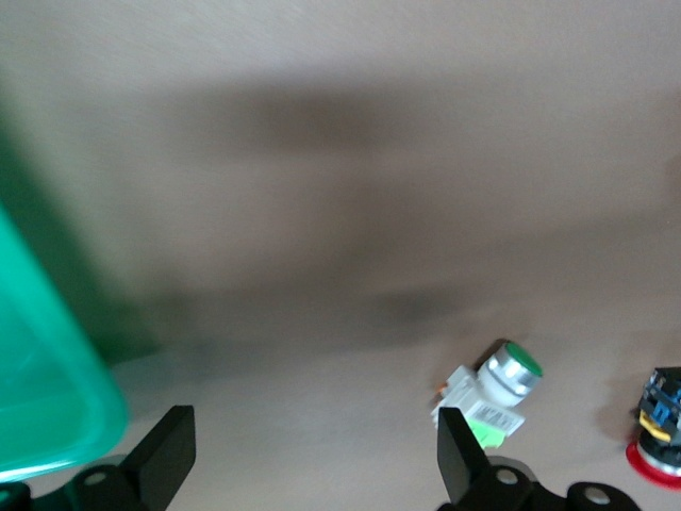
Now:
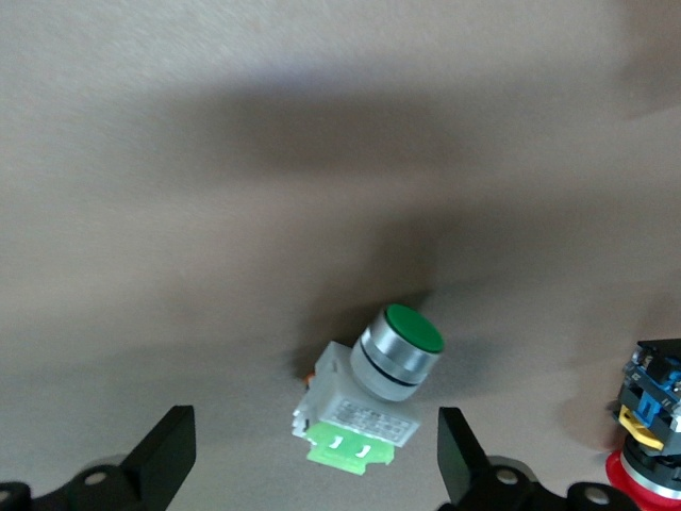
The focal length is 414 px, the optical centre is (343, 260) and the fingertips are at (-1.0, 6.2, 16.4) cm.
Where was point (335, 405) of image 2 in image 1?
[475, 408]
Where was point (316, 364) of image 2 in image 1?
[449, 379]
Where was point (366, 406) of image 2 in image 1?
[494, 409]
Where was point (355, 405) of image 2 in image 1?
[488, 408]
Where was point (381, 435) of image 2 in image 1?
[498, 428]
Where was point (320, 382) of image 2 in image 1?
[456, 393]
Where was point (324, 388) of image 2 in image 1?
[462, 398]
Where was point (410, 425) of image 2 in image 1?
[518, 421]
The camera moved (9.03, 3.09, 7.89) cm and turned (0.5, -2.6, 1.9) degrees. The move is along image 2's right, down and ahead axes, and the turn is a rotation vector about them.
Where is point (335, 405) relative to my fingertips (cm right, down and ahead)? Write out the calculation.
In image 1: (475, 408)
Lens distortion: small
Corrected for the turn = (475, 408) rotated by (-0.5, 2.6, -1.9) degrees = (501, 410)
Disparity in x = 501 - 335 = 166 px
Pixels from centre = 501 - 343 = 158 px
Depth = (focal length * move right - pixels from centre * move ahead) / disparity = (414 * 9.03 - 158 * 7.89) / 166 = (3738.42 - 1246.62) / 166 = 2491.8 / 166 = 15.0 cm
Right of the camera = (x - centre x) * depth / focal length = (335 - 343) * 15.0 / 414 = -0.3 cm
Down from the camera = (y - centre y) * depth / focal length = (405 - 260) * 15.0 / 414 = 5.3 cm
From the fingertips = (right, down, depth) - fingertips = (-0.3, 5.3, 15.0) - (-1.0, 6.2, 16.4) = (0.7, -0.9, -1.4) cm
Between the fingers? maybe
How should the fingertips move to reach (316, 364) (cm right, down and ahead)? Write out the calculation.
In image 1: (449, 379)
Lens distortion: small
Corrected for the turn = (449, 379) rotated by (-0.5, 2.6, -1.9) degrees = (474, 381)
Disparity in x = 474 - 316 = 158 px
Pixels from centre = 474 - 343 = 131 px
Depth = (focal length * move right - pixels from centre * move ahead) / disparity = (414 * 9.03 - 131 * 7.89) / 158 = (3738.42 - 1033.59) / 158 = 2704.83 / 158 = 17.1 cm
Right of the camera = (x - centre x) * depth / focal length = (316 - 343) * 17.1 / 414 = -1.1 cm
Down from the camera = (y - centre y) * depth / focal length = (364 - 260) * 17.1 / 414 = 4.3 cm
From the fingertips = (right, down, depth) - fingertips = (-1.1, 4.3, 17.1) - (-1.0, 6.2, 16.4) = (-0.1, -1.9, 0.7) cm
Between the fingers? maybe
